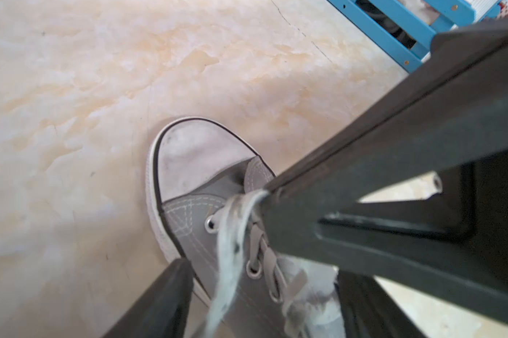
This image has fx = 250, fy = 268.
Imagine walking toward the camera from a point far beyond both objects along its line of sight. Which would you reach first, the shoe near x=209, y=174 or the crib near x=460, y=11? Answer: The crib
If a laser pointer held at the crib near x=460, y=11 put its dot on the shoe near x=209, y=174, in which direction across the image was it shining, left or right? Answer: Left
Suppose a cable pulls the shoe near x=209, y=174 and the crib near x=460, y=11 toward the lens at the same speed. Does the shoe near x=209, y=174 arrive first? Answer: Yes
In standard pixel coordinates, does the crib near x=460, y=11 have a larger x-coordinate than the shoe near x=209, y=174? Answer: Yes
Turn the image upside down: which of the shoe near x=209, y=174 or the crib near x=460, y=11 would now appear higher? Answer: The shoe
